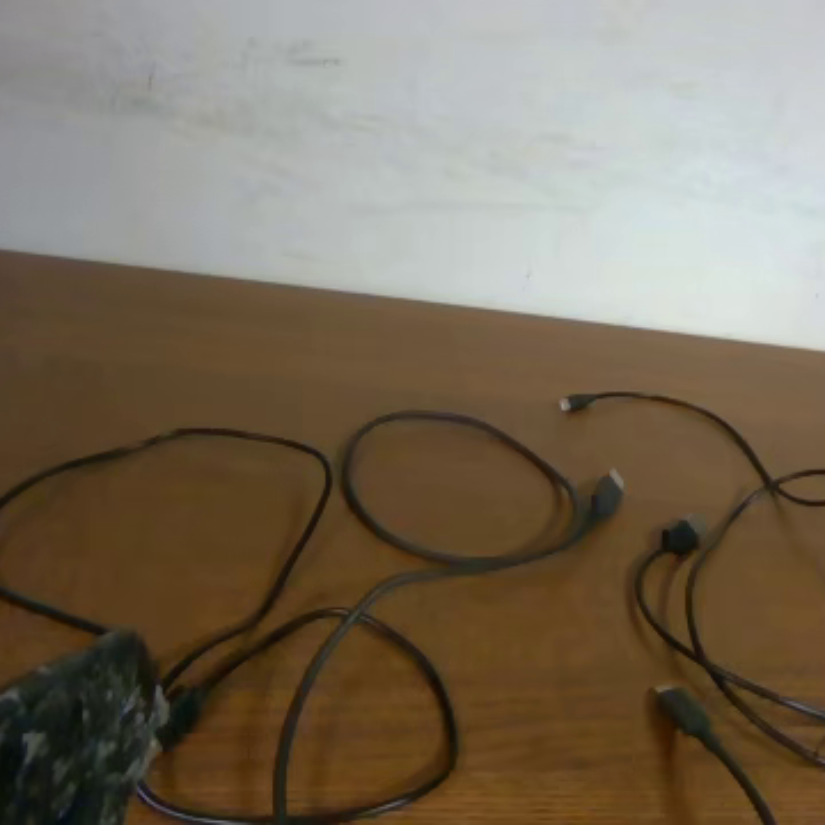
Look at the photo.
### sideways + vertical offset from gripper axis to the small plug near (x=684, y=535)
right by 87 millimeters and down by 165 millimeters

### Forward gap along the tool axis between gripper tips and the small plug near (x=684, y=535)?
~264 millimeters

